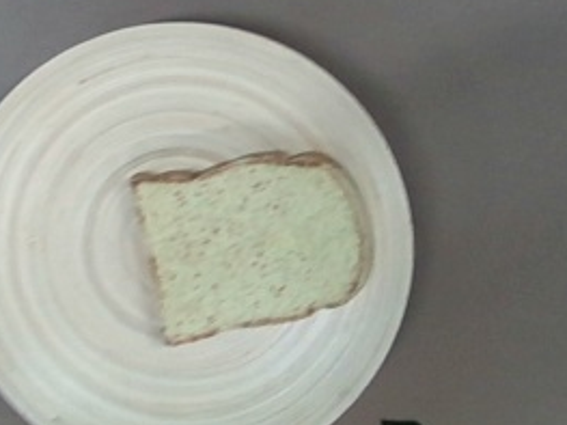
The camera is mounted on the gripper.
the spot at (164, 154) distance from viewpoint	54.7 cm
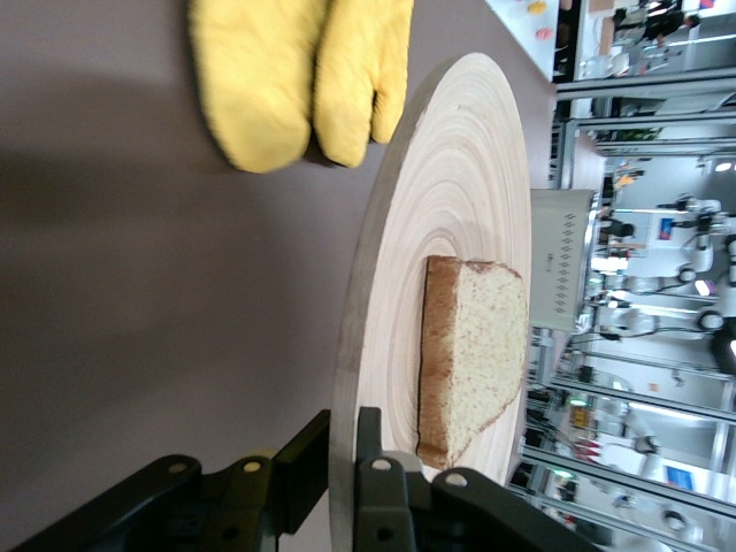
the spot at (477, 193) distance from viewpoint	27.0 cm
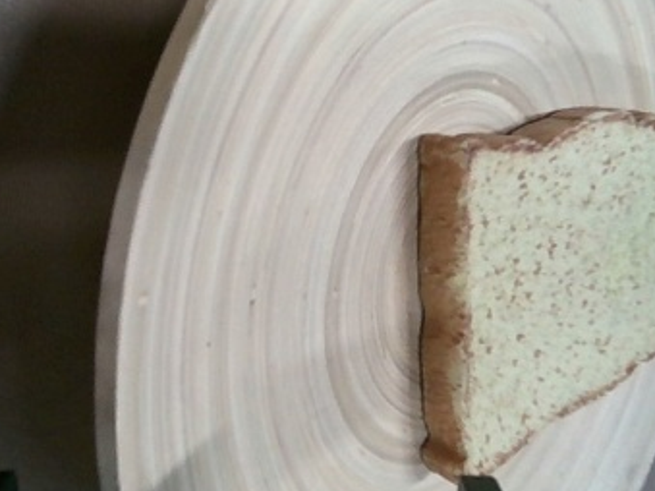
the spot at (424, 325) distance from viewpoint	23.9 cm
